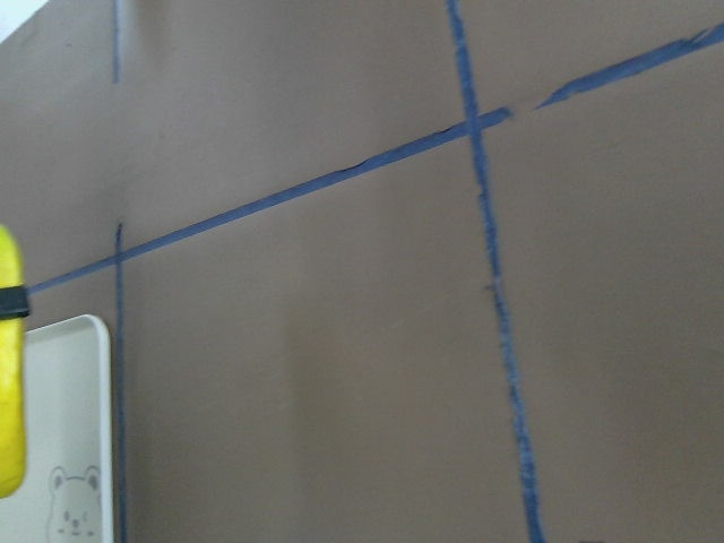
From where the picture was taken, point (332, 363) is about 39 cm away.
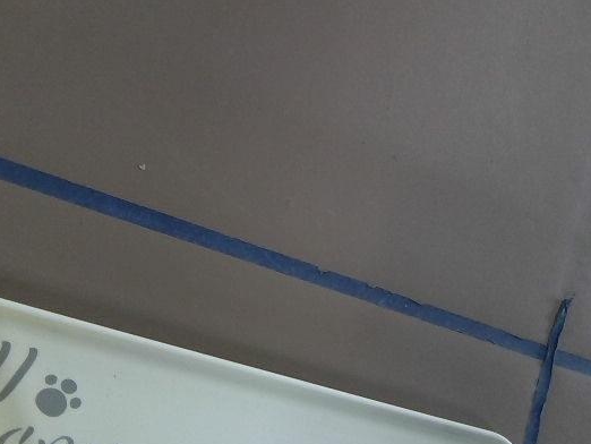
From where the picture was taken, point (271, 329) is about 28 cm away.
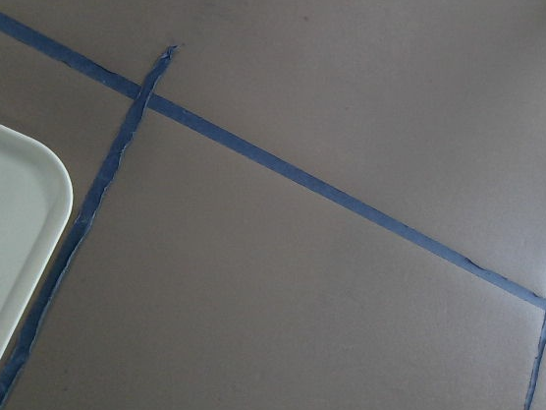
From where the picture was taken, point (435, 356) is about 37 cm away.
